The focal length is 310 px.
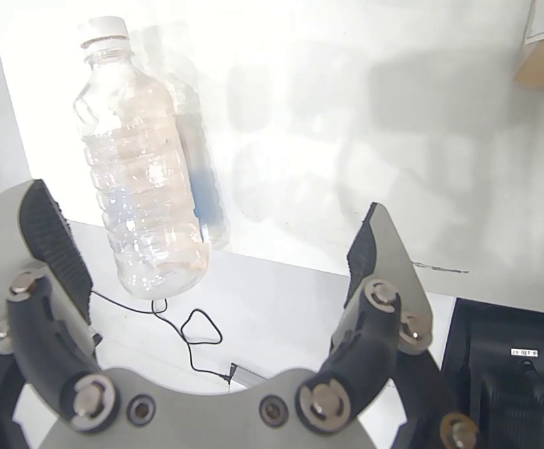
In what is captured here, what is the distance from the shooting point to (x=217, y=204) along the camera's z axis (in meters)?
0.233

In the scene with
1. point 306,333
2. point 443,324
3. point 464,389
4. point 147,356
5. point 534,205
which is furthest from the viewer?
point 147,356

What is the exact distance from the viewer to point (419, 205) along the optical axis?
7.61 inches

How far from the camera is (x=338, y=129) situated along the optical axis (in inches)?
7.37

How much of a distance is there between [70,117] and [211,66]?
14.7 cm

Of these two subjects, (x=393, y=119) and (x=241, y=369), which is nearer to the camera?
(x=393, y=119)

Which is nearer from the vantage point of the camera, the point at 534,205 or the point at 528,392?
the point at 534,205

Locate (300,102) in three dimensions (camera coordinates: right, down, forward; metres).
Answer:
(0.017, -0.072, 0.186)

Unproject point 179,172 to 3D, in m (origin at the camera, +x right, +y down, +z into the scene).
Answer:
(-0.061, -0.034, 0.201)

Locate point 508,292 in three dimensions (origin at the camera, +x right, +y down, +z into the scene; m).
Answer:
(0.133, 0.038, 0.200)

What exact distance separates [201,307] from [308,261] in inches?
40.77

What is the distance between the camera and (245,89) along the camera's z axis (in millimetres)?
191

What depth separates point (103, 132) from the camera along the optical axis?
0.169m

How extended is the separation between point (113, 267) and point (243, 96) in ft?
4.056

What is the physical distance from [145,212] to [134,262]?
36 millimetres

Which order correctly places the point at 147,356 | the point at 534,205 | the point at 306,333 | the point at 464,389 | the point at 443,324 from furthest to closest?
the point at 147,356 > the point at 306,333 > the point at 464,389 > the point at 443,324 > the point at 534,205

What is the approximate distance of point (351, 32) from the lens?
0.538 ft

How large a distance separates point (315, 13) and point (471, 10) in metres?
0.073

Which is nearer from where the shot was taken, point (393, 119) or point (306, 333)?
point (393, 119)

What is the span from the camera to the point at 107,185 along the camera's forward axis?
0.591 feet

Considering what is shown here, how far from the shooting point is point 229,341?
3.965ft

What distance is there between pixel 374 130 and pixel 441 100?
34mm

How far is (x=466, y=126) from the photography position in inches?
6.70
